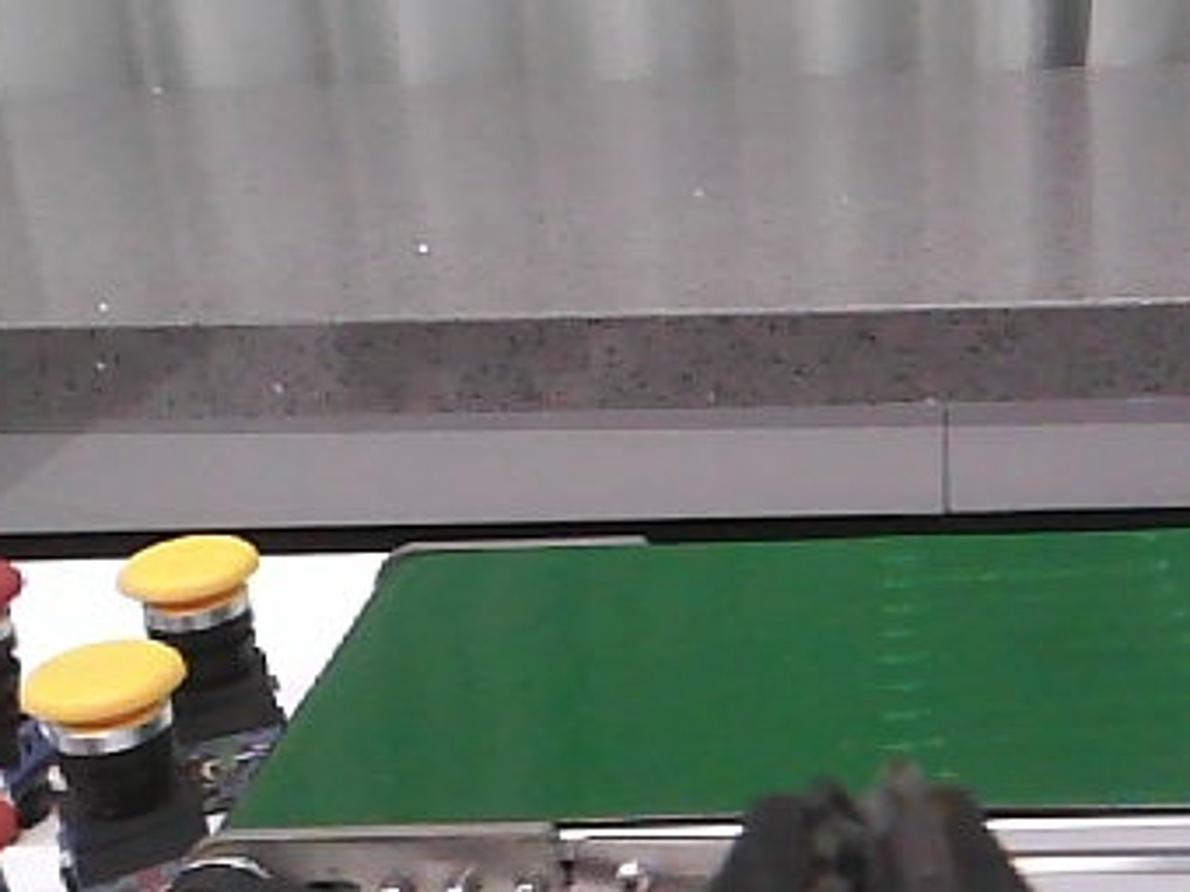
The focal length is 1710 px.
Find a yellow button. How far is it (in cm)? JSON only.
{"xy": [113, 683], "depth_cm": 42.7}
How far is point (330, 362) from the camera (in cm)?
65.8
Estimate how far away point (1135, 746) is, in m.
0.391
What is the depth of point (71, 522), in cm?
69.7
